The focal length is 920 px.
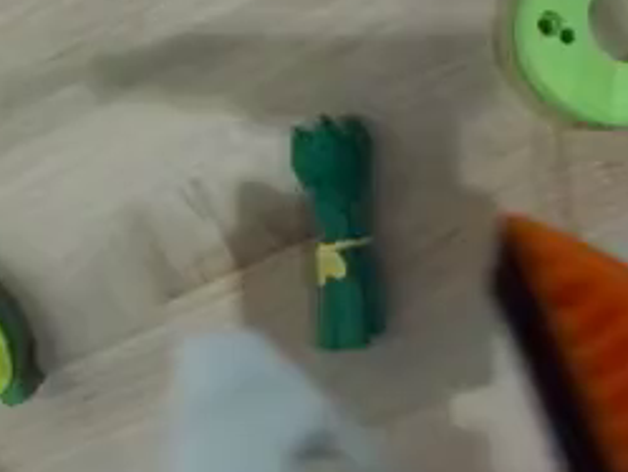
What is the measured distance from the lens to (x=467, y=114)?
43.0 centimetres

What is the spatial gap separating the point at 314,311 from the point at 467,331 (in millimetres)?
69

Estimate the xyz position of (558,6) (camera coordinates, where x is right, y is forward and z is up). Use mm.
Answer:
(106, 419, 100)

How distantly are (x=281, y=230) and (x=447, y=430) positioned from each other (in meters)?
0.116

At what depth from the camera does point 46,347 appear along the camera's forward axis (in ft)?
1.342

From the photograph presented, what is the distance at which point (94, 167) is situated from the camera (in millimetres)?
419

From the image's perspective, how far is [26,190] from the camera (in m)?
0.416

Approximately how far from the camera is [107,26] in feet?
1.397

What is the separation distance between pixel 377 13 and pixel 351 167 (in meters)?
0.076

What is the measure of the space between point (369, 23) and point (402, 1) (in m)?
0.018

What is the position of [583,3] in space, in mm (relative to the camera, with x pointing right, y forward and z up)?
(117, 422, 102)

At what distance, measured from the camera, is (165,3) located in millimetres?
428

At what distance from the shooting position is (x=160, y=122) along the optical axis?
0.422m

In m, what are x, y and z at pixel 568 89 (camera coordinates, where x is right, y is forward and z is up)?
(0.109, 0.413, 0.063)

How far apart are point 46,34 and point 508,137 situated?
0.219 metres

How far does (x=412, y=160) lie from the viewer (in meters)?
0.426

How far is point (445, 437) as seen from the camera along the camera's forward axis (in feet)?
1.360

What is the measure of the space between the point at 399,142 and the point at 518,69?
6.2cm
